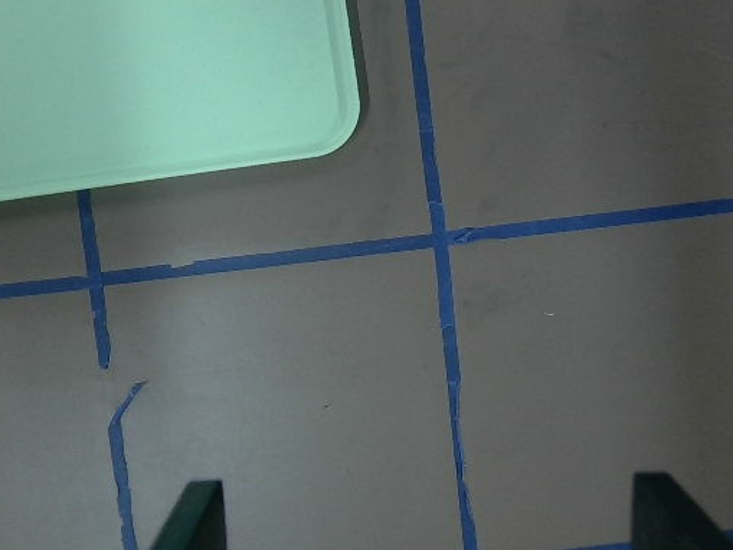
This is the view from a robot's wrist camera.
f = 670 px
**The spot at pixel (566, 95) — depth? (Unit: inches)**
17.9in.

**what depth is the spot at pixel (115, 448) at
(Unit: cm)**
48.2cm.

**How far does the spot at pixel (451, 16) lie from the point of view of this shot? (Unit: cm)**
44.8cm.

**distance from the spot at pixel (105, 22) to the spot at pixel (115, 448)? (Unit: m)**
0.296m.

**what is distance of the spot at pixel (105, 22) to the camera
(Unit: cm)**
44.4cm.

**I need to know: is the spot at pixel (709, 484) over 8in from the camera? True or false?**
True.

